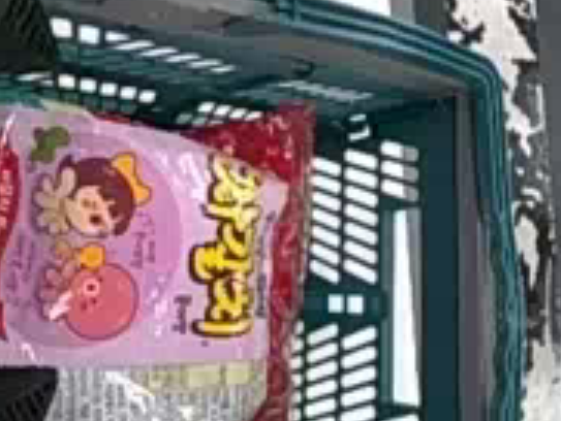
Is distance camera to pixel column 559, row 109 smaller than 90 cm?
No.
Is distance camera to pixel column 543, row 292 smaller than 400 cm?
Yes.
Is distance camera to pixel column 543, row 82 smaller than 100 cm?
No.
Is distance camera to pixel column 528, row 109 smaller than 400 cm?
Yes.
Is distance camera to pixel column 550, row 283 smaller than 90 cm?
No.
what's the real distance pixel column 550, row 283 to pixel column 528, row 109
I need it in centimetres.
49.3
